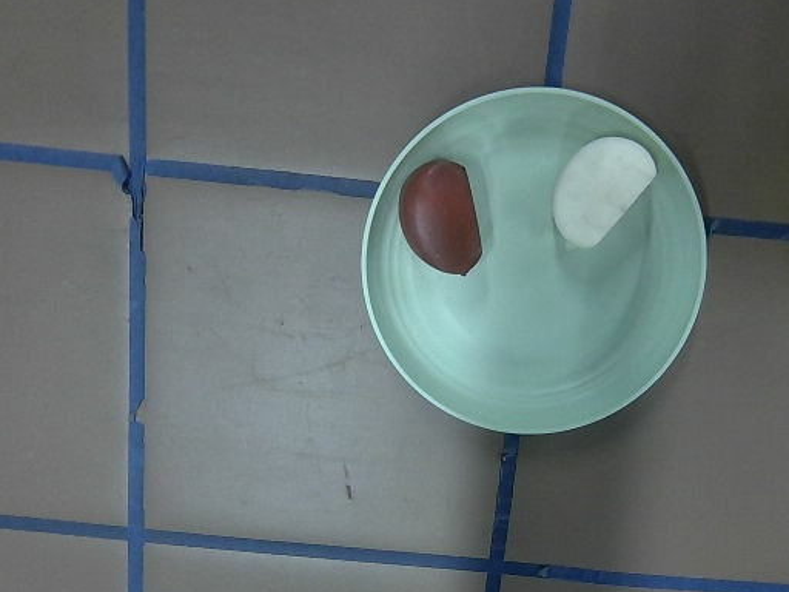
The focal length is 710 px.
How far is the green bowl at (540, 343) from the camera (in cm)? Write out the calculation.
True size ≈ 19.9 cm
Edge pixels: (533, 88), (533, 432)
Apparent size = 432 − 88 = 344 px
Depth = focal length × true size / apparent size = 710 × 19.9 / 344 = 41.1 cm
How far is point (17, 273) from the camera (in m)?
0.436
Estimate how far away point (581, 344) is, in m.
0.446
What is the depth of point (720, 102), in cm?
41.8
